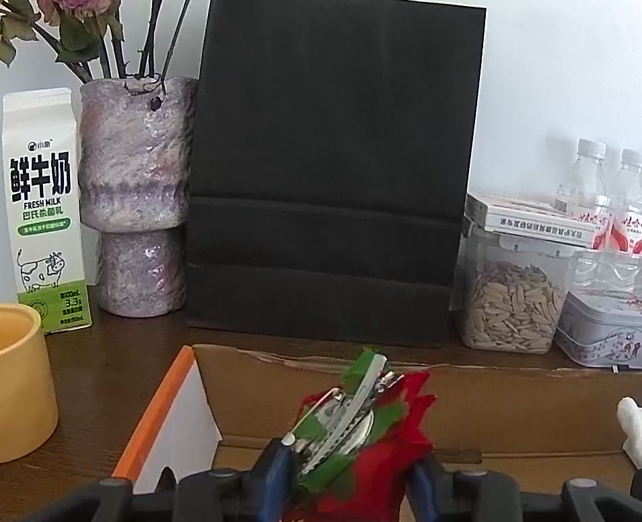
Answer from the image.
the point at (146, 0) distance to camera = 0.490 meters.
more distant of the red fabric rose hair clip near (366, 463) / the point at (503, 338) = The point at (503, 338).
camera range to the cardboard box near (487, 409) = 0.298 meters.
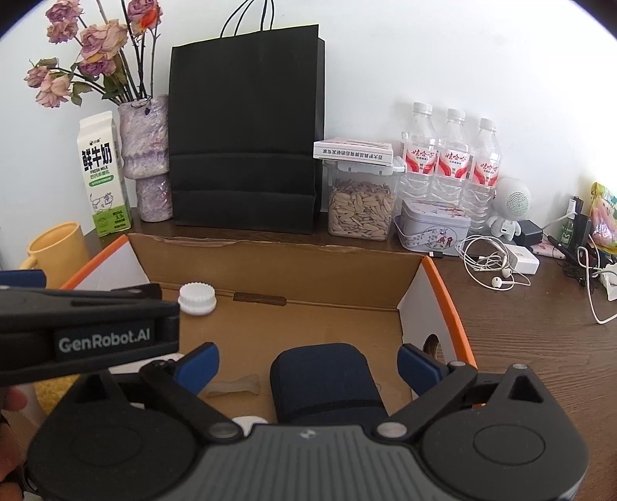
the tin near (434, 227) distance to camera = 0.393 meters.
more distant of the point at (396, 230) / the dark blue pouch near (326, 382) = The point at (396, 230).
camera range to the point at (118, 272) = 0.265 meters.
